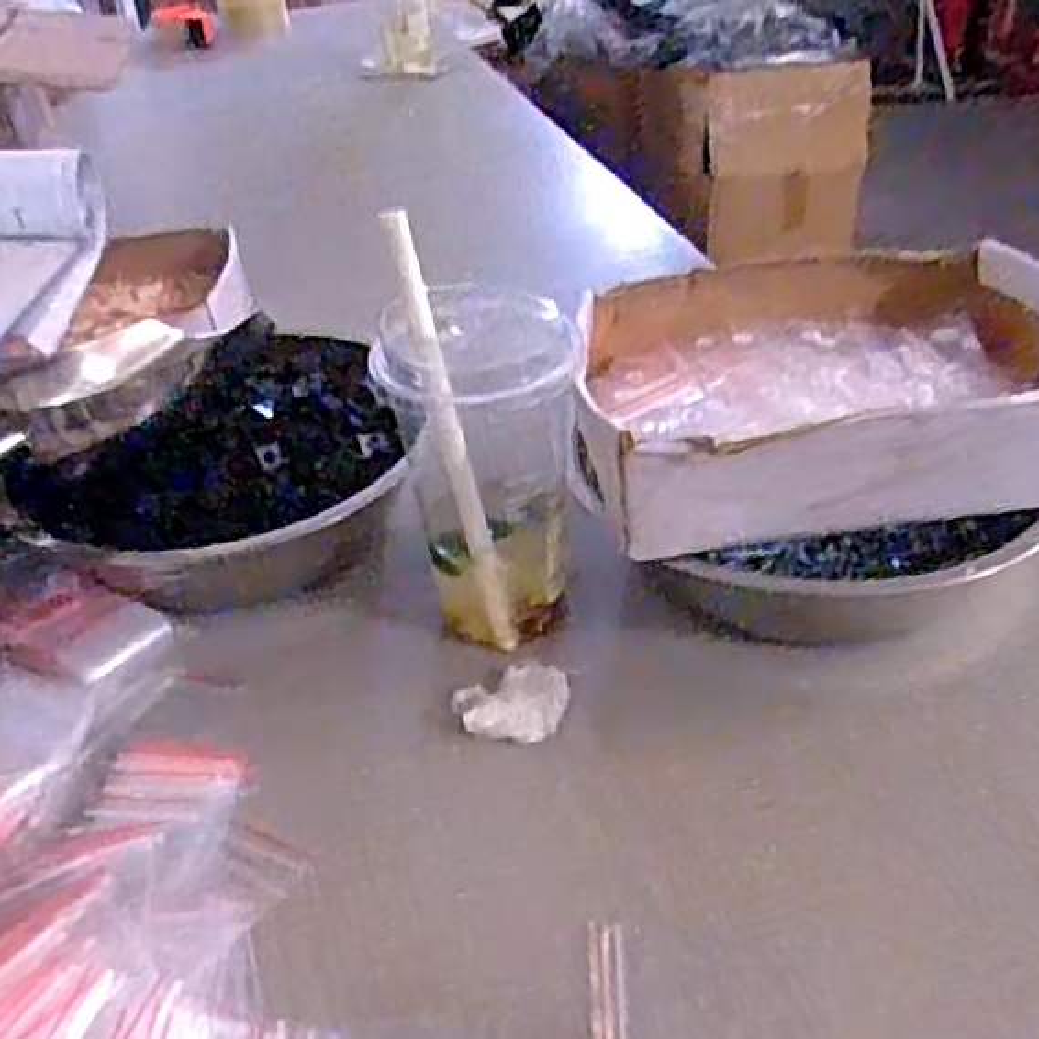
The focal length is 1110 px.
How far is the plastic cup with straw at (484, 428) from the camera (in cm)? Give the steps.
Opposite edges: (387, 210), (512, 649)
Actual size ≈ 22.2 cm
Size in pixels = √((512 - 387)² + (649 - 210)²) = 456 px
Distance = focal length × actual size / size in pixels = 1110 × 22.2 / 456 = 54.0 cm
